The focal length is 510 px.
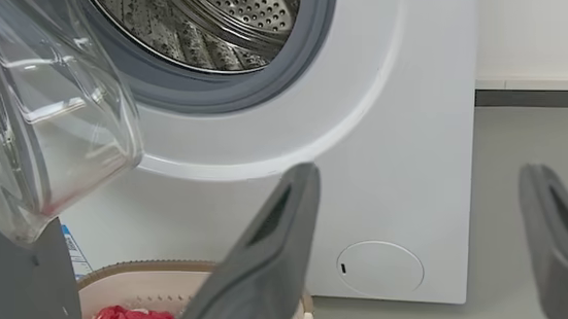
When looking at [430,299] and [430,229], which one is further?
[430,299]

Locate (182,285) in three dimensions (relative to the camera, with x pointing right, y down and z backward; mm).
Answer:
(-119, 152, -664)

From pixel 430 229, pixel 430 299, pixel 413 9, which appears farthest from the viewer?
pixel 430 299

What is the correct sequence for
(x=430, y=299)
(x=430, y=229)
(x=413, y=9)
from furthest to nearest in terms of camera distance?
(x=430, y=299), (x=430, y=229), (x=413, y=9)

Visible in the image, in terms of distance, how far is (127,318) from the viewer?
2.106 feet

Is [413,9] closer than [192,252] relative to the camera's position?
Yes

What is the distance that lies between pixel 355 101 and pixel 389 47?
0.241 feet

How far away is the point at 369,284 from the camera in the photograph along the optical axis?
676mm

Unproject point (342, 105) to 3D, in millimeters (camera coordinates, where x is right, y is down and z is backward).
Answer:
(61, -58, -543)

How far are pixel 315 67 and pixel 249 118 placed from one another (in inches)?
4.13

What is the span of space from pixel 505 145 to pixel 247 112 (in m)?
0.616

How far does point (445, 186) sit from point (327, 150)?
13.7 centimetres

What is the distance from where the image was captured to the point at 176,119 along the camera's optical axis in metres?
0.622

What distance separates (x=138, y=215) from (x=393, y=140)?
1.177ft

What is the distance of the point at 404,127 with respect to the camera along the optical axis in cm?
51.5

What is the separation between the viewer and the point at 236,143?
0.615 m

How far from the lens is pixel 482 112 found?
3.537 ft

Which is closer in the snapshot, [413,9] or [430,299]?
[413,9]

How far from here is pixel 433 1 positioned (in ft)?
1.411

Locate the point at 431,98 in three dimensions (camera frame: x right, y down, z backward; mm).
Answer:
(142, -61, -486)

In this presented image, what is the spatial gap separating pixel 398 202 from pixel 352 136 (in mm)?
102

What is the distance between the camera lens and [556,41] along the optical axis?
0.966 meters

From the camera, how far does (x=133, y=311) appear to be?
65.2 cm
